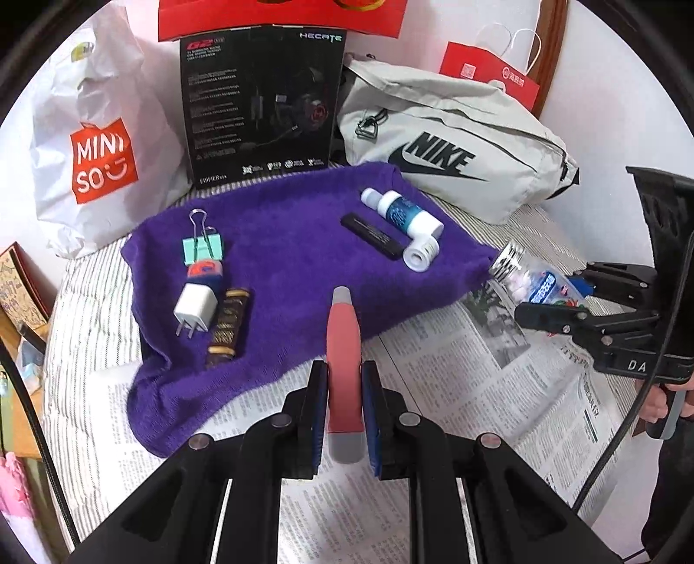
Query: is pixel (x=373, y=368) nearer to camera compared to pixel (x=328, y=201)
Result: Yes
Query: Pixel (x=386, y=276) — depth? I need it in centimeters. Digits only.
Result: 26.2
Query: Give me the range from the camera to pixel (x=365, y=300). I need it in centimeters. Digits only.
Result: 24.2
